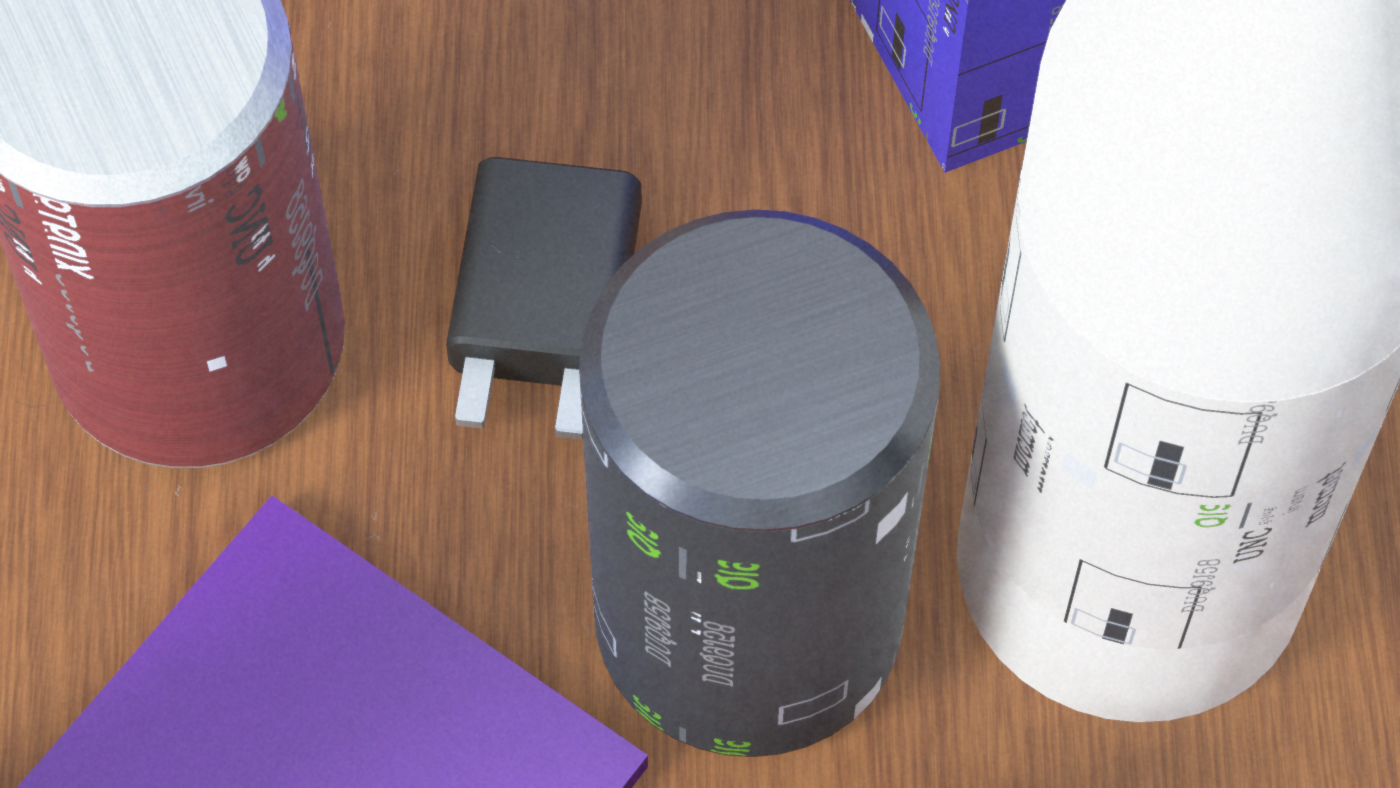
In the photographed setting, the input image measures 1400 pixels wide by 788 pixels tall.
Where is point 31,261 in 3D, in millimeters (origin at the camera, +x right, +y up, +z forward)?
(-132, 26, 655)

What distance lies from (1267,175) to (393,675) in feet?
0.829

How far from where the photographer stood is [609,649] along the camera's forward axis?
687 mm

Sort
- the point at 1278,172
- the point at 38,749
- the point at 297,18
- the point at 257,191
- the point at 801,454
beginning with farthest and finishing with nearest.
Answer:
the point at 297,18
the point at 38,749
the point at 257,191
the point at 801,454
the point at 1278,172

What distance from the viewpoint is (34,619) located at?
711 millimetres

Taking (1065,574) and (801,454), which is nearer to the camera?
(801,454)

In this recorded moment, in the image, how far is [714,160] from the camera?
0.764m

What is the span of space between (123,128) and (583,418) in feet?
0.340

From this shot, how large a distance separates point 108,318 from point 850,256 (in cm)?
15.5

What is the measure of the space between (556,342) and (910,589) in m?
0.094

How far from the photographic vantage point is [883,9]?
0.760m

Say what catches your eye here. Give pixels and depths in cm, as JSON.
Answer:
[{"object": "can", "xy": [167, 222], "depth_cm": 63.1}]

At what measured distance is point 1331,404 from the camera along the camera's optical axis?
576 mm

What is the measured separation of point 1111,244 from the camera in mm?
543

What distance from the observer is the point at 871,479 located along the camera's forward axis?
594 millimetres

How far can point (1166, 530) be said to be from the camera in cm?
61.7

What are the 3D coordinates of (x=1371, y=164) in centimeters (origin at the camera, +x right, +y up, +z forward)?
(10.6, 3.6, 52.1)

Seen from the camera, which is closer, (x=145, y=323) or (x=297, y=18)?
(x=145, y=323)
